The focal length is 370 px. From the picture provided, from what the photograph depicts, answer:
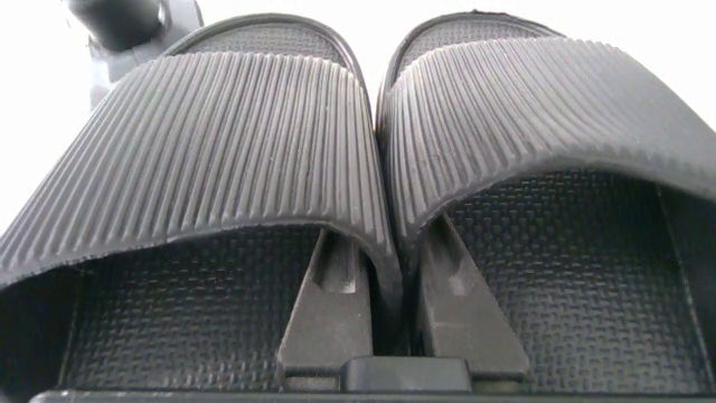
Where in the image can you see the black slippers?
[369,146]

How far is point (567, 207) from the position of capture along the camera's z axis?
126 mm
